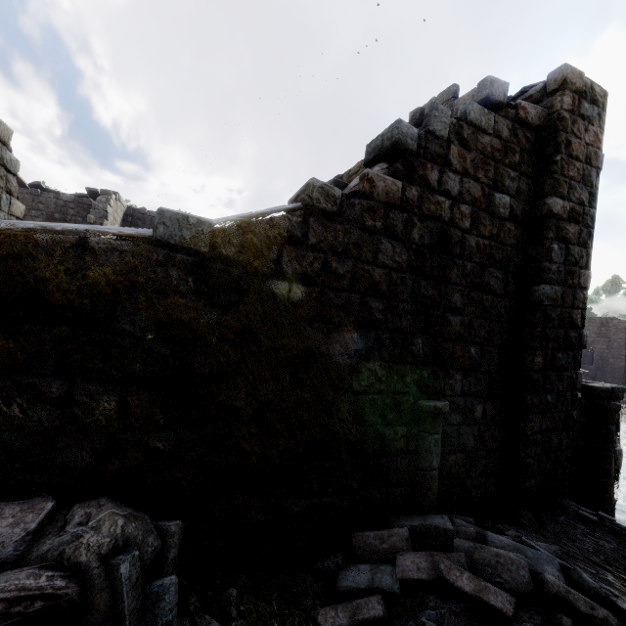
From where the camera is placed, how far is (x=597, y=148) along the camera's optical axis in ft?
18.2

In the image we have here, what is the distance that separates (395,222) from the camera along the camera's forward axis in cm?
427

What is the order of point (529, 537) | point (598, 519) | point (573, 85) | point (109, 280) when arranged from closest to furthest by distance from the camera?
point (109, 280) < point (529, 537) < point (598, 519) < point (573, 85)

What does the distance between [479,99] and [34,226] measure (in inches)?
241

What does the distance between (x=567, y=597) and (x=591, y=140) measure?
6715 millimetres

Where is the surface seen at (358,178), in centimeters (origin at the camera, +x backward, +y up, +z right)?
(-430, 185, 62)

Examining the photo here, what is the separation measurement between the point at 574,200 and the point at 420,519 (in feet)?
18.5

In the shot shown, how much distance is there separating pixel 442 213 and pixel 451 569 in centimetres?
428

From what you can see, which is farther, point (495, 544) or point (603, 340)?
point (603, 340)

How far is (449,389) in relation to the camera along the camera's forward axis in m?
4.70

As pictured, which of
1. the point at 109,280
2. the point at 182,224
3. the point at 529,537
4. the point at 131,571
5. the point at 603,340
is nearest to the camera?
the point at 131,571

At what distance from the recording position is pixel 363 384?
405cm

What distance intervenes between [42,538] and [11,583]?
0.48 m

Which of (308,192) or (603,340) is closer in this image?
(308,192)

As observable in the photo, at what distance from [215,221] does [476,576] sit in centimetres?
466

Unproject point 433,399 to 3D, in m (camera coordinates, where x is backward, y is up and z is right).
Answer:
(-4.57, -1.26, 1.76)

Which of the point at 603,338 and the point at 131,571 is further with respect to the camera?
the point at 603,338

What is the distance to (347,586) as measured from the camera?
318 cm

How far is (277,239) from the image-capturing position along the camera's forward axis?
3561 mm

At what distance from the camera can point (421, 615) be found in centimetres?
285

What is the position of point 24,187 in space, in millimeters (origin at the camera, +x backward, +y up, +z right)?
(-18328, 7360, -16868)

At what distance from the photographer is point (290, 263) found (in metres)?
3.63

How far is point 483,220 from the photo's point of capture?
4.90 metres
